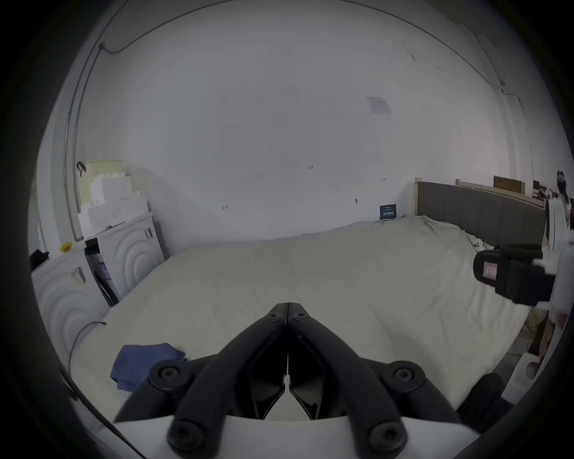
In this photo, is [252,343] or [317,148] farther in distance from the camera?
[317,148]

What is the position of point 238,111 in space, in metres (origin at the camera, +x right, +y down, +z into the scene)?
(-0.352, -0.846, 0.991)

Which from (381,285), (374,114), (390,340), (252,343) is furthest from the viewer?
(374,114)

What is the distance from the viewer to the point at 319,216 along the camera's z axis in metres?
1.25

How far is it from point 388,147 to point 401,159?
0.17 m

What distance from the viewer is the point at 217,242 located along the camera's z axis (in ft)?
4.09

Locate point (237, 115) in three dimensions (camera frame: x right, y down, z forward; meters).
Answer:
(-0.356, -0.820, 0.999)

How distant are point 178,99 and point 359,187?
5.308ft

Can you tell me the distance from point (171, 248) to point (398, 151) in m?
2.12

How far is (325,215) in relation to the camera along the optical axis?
1256 millimetres

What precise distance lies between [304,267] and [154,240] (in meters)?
1.13

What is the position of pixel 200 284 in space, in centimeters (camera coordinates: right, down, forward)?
(-38.9, 24.2, 66.9)

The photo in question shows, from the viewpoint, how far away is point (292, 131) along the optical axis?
1.07 m

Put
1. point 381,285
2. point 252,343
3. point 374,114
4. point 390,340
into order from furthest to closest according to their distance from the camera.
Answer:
point 374,114 → point 381,285 → point 390,340 → point 252,343

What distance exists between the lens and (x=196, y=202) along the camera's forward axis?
45.61 inches

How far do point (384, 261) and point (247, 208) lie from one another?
939 millimetres

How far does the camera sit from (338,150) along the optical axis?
1129mm

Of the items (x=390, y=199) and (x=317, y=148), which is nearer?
(x=317, y=148)

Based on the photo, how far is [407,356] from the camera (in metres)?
0.26

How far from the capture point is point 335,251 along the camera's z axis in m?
0.85

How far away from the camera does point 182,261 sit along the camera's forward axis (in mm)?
916

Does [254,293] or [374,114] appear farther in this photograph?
[374,114]

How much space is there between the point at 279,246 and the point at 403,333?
80.8 cm
